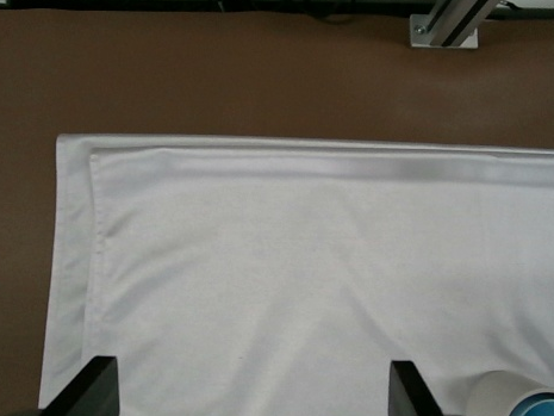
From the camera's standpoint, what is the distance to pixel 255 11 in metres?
0.558

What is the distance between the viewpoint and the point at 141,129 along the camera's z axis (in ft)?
1.736

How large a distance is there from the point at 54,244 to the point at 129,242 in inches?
3.31

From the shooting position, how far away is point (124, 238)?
1.682 feet

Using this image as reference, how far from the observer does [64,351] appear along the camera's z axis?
500mm

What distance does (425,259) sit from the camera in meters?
0.512

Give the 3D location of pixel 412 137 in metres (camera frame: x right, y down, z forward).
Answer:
(0.156, -0.081, 0.527)

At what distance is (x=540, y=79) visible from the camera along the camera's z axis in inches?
21.07

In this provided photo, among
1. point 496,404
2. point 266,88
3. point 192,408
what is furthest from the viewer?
point 266,88

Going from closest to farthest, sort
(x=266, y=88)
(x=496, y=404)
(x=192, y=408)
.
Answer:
(x=496, y=404), (x=192, y=408), (x=266, y=88)

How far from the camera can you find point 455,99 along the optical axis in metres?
0.532

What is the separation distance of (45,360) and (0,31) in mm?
383

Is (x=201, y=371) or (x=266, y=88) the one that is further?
(x=266, y=88)

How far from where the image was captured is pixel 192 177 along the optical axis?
1.703ft

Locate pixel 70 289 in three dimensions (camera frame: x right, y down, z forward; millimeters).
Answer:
(-226, 89, 508)

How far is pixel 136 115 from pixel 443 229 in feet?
1.223

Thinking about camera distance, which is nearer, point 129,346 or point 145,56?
point 129,346

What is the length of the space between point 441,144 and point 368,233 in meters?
0.131

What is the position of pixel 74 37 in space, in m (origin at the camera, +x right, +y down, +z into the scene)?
(-0.238, -0.201, 0.543)

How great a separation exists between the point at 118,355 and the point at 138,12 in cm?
39.4

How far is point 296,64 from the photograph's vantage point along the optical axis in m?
0.538

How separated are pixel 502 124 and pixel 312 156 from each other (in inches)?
8.83

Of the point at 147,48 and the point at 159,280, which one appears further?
the point at 147,48
